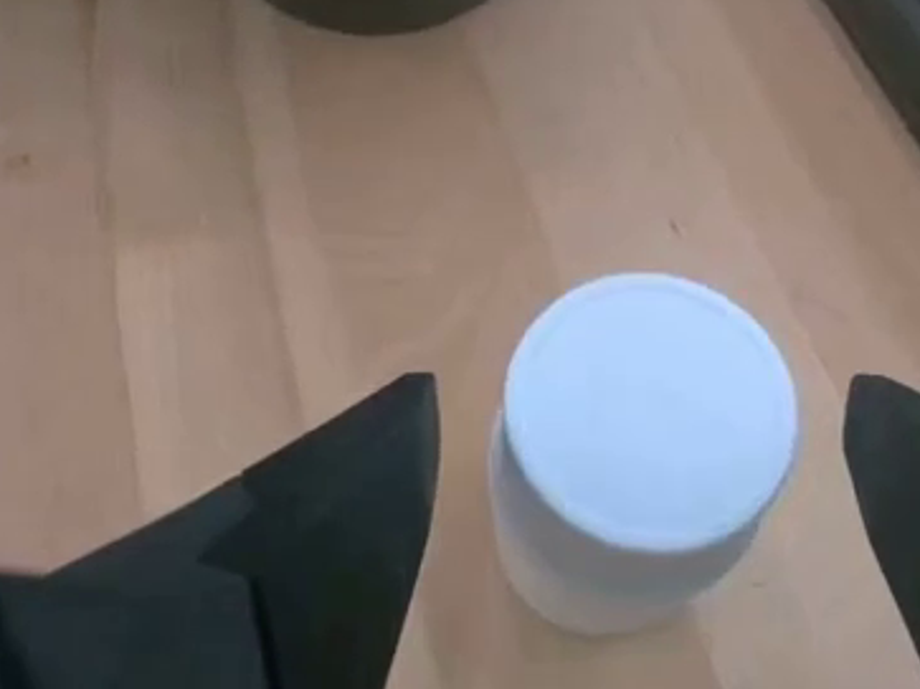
you're the gripper. is the pill bottle at pixel (639,447) less than 0.03 meters from your fingertips?
=> Yes.
